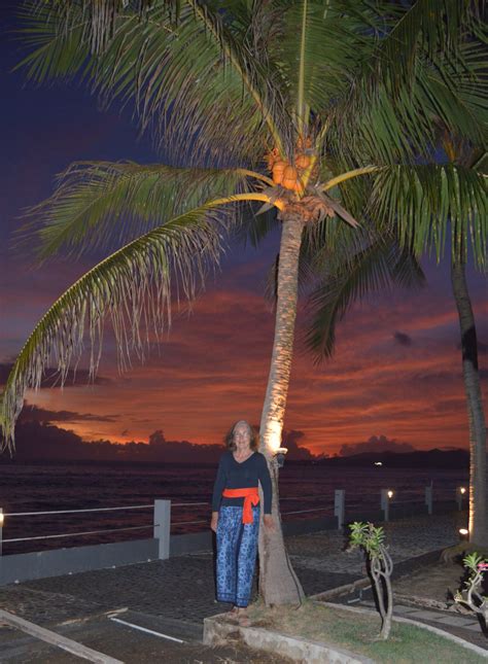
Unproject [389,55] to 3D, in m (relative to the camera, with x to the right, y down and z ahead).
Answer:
(1.13, -2.15, 5.82)

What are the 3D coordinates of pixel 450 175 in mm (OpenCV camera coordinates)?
(1577, -1196, 5727)

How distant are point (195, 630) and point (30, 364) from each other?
262 centimetres

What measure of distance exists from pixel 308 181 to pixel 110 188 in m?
1.93

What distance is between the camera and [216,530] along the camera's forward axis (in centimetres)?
607

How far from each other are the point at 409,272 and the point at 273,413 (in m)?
8.11

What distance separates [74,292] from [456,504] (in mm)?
17209

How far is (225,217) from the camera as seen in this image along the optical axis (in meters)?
7.10

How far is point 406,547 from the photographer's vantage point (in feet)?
39.1

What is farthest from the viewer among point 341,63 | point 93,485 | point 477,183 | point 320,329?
point 93,485

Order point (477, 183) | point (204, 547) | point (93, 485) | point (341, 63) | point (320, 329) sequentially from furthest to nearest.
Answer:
point (93, 485) > point (320, 329) > point (204, 547) > point (341, 63) > point (477, 183)

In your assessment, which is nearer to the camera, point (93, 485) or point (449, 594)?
point (449, 594)

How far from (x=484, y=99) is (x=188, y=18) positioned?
2.83 m

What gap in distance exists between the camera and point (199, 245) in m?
6.64

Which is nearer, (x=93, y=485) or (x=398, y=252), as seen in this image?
(x=398, y=252)

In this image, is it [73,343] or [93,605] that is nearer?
[73,343]

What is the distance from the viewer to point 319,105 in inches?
269

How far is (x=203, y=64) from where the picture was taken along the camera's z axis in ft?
20.6

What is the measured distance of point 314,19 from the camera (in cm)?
635

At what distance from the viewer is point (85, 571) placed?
878 cm

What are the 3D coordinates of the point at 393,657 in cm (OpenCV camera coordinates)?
(101, 219, 505)

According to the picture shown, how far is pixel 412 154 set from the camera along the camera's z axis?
670 cm

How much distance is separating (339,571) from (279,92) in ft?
19.1
